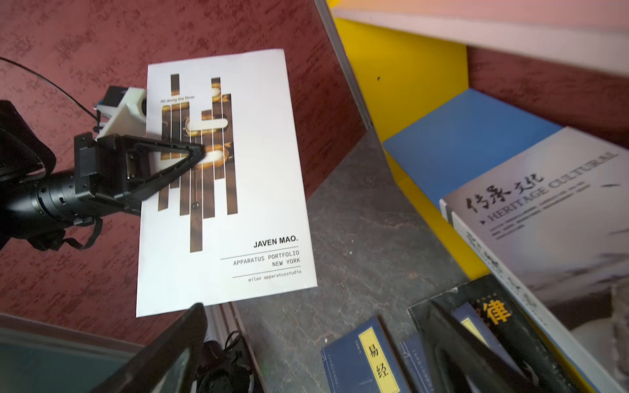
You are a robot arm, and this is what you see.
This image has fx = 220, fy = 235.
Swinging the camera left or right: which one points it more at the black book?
right
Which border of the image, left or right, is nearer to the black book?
right
